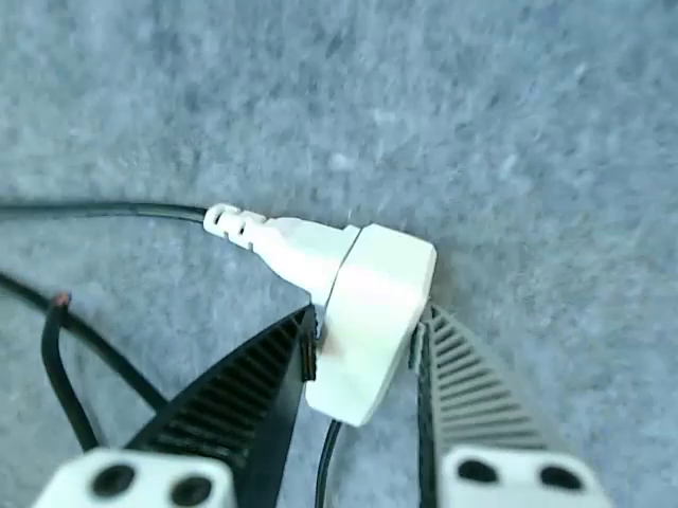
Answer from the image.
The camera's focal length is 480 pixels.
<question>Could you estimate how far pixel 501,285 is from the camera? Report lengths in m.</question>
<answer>0.139 metres from the camera.</answer>
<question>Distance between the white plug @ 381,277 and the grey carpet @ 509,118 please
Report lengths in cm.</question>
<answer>5.1 centimetres</answer>
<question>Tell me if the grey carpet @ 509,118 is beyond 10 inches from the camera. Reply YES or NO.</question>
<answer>NO</answer>
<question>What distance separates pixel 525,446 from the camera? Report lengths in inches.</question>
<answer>It's about 3.1 inches away.</answer>
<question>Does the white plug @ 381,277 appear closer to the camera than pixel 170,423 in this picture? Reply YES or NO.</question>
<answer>NO</answer>
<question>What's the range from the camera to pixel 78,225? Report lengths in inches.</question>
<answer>That's 5.6 inches.</answer>
